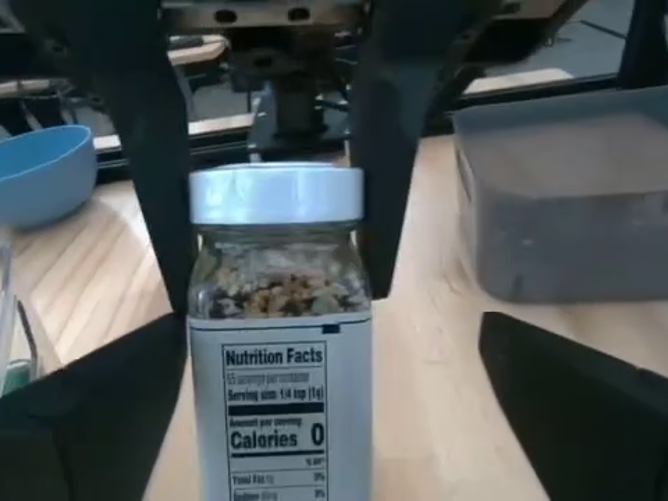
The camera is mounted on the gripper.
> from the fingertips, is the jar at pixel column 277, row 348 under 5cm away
Yep.
